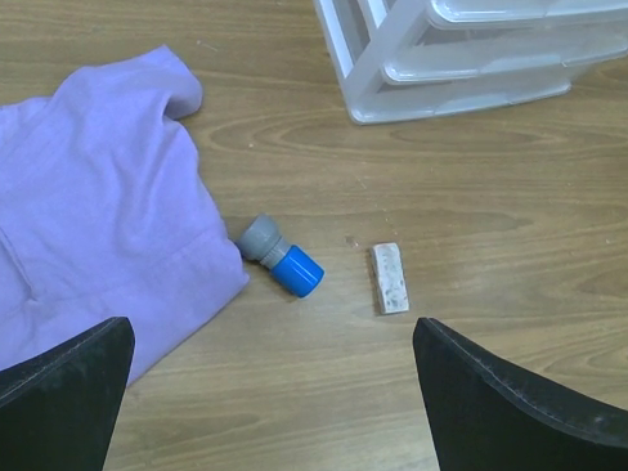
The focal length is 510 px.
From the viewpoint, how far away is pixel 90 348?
0.117 meters

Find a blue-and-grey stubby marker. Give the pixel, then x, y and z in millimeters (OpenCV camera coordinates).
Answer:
(281, 256), at (-23, 15, 356)

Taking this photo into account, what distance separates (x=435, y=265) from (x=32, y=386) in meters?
0.364

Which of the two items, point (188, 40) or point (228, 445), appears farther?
point (188, 40)

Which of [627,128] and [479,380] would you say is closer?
[479,380]

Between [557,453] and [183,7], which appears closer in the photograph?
[557,453]

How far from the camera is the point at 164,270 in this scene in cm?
31.7

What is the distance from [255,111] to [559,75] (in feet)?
0.897

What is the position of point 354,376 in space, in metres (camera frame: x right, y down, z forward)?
(0.031, 0.107, 0.377)

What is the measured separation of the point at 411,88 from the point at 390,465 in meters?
0.286

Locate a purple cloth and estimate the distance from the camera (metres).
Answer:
[72, 242], 0.313 metres

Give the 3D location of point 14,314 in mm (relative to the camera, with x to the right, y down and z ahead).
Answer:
(-179, 47, 290)

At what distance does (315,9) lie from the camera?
0.448m

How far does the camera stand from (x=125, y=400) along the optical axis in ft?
1.073

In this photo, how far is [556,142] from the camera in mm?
492

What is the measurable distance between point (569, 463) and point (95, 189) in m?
0.317

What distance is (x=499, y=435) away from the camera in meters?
0.089

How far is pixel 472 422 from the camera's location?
0.103 m

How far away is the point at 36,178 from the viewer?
32.4 cm
